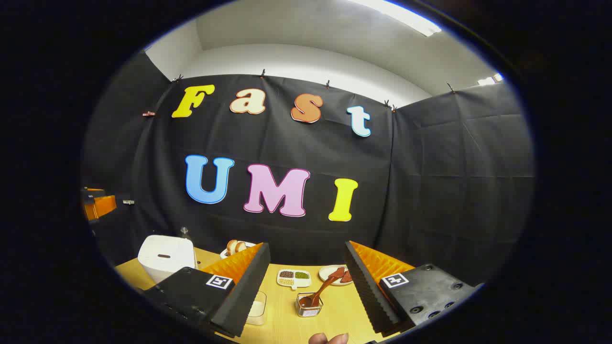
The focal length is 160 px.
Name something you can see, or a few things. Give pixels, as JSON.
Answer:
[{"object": "chopstick holder", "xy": [309, 306]}]

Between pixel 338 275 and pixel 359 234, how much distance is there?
426mm

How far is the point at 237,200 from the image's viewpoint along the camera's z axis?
0.838m

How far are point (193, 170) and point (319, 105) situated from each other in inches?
39.19

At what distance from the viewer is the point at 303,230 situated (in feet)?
2.900

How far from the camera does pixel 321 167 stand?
3.129 ft

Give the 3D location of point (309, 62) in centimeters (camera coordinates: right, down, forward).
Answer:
(3.5, -131.7, 117.1)

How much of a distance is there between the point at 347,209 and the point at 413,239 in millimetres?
512

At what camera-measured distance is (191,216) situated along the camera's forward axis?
76.1cm

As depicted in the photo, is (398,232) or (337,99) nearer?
(398,232)

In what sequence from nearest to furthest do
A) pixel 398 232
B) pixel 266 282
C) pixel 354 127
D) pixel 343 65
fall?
pixel 266 282
pixel 398 232
pixel 354 127
pixel 343 65

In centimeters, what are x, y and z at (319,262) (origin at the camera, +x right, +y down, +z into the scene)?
(9.0, 65.6, 87.7)

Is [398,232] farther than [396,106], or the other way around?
[396,106]

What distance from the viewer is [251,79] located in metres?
0.923

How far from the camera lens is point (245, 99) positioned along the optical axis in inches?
35.15

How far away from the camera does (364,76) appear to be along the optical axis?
4.466 feet

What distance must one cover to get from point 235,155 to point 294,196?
45.2 cm

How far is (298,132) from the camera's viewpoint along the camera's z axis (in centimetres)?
96.4
